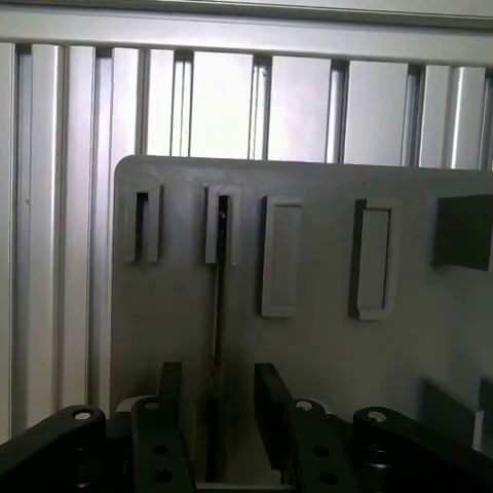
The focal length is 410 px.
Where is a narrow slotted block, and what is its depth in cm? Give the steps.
Position in the image: (283, 211)
Endpoints: (278, 317), (284, 197)
Span in pixels = √((284 − 278)² + (317 − 197)²) = 120 px
Physical span ≈ 5.7 cm
Distance from the camera = focal length × physical span ÷ span in pixels = 410 × 5.7 ÷ 120 = 19.5 cm
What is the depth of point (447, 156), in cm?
20.8
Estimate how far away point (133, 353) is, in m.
0.204
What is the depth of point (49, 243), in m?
0.207
